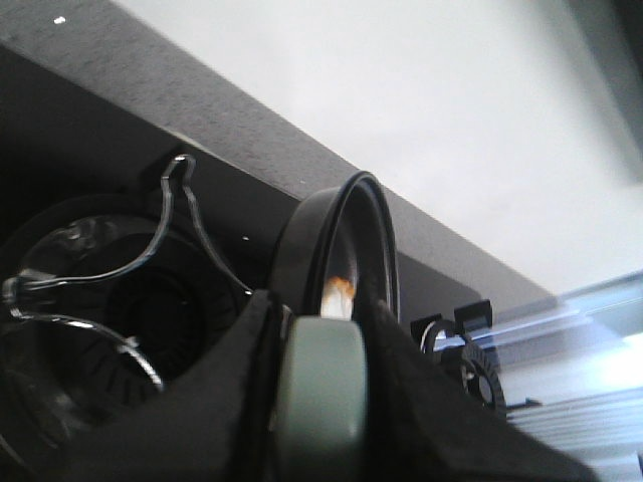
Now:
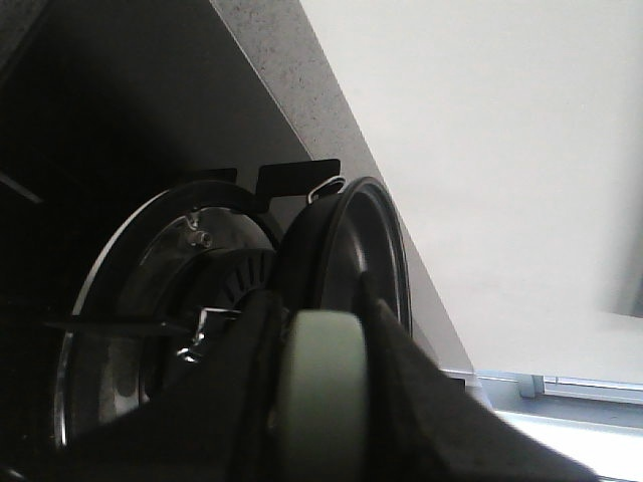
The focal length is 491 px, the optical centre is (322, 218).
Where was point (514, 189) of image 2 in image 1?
[443, 107]
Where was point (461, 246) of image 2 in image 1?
[443, 180]
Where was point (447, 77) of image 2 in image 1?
[311, 39]
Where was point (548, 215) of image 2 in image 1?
[491, 117]
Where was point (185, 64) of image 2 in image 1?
[40, 122]
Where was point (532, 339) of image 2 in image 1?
[582, 243]
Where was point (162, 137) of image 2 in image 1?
[32, 181]
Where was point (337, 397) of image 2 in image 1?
moved
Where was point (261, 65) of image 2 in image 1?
[131, 98]
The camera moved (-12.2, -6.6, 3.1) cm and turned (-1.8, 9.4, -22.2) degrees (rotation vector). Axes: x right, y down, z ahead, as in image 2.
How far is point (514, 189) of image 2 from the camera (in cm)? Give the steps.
In image 1: (443, 107)
Lens distortion: small
Corrected for the turn = (443, 107) rotated by (1.8, -9.4, 22.2) degrees = (397, 132)
Shift in x = 397 - 514 = -117 px
Pixels from centre = 397 - 322 = 75 px
Depth = (focal length · move right - pixels from centre · move ahead) / shift = (491 · (-12.2) - 75 · 3.1) / (-117) = (-5990.2 - 232.5) / (-117) = -6222.7 / (-117) = 53.2 cm
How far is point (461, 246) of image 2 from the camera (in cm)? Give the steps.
In image 1: (443, 180)
Lens distortion: small
Corrected for the turn = (443, 180) rotated by (1.8, -9.4, 22.2) degrees = (370, 198)
Shift in x = 370 - 461 = -91 px
Pixels from centre = 370 - 322 = 48 px
Depth = (focal length · move right - pixels from centre · move ahead) / shift = (491 · (-12.2) - 48 · 3.1) / (-91) = (-5990.2 - 148.8) / (-91) = -6139 / (-91) = 67.5 cm
